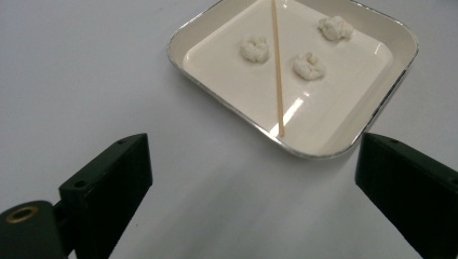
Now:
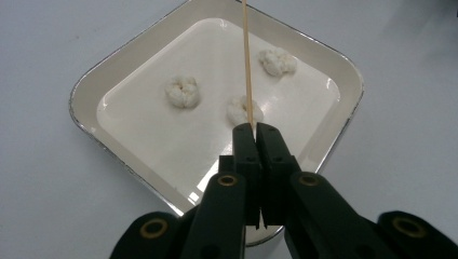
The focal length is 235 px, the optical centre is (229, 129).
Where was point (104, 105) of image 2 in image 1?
[188, 58]
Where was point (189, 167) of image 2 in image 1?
[263, 106]
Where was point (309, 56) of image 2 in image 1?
[364, 24]
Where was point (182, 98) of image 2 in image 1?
[255, 52]
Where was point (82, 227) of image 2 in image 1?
[179, 145]
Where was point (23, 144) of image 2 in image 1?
[127, 84]
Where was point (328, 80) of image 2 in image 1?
[381, 45]
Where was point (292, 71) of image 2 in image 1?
[348, 37]
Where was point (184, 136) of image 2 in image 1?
[257, 83]
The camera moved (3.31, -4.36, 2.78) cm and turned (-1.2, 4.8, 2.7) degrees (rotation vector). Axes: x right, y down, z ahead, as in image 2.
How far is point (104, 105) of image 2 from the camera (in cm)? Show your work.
Same point in image 1: (188, 58)
Lens distortion: small
Corrected for the turn = (188, 58) rotated by (1.2, -4.8, -2.7) degrees = (163, 54)
Shift in x = 163 - 104 = 59 px
Pixels from centre = 163 - 229 = -66 px
Depth = (focal length × move right - pixels from centre × move ahead) / shift = (235 × 3.31 - (-66) × 2.78) / 59 = (777.85 - (-183.48)) / 59 = 961.33 / 59 = 16.3 cm
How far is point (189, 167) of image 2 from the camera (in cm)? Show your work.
Same point in image 1: (263, 106)
Lens distortion: small
Corrected for the turn = (263, 106) rotated by (1.2, -4.8, -2.7) degrees = (242, 100)
Shift in y = 100 - 167 = -67 px
Pixels from centre = 100 - 129 = -29 px
Depth = (focal length × move down - pixels from centre × move ahead) / shift = (235 × (-4.36) - (-29) × 2.78) / (-67) = (-1024.6 - (-80.62)) / (-67) = -943.98 / (-67) = 14.1 cm
